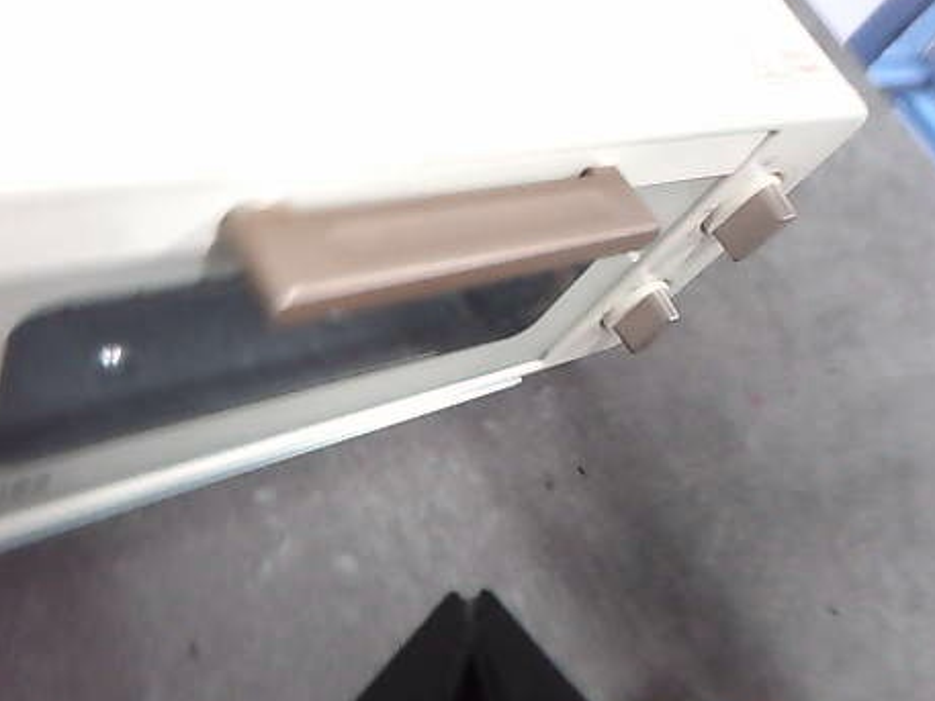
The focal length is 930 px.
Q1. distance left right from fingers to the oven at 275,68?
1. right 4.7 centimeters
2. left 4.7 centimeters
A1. 2. left 4.7 centimeters

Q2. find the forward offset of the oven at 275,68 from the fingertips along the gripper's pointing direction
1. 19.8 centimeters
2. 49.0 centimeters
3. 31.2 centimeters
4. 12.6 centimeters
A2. 4. 12.6 centimeters

